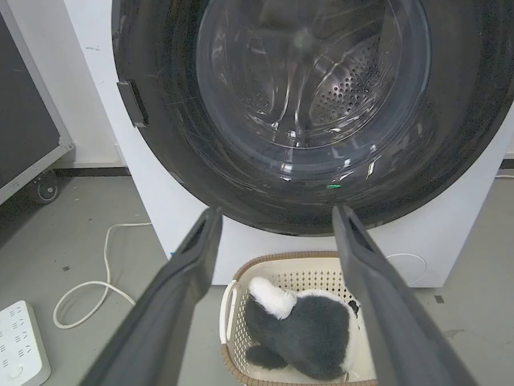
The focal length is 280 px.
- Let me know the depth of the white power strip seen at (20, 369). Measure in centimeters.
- Approximately 52.0 centimeters.
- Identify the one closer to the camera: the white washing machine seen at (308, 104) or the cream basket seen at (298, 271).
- I'd say the white washing machine.
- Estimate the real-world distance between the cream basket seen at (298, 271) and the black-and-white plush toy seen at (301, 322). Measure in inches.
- Just about 4.4 inches.
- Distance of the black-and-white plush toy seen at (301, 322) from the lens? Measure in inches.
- Maybe 18.6 inches.
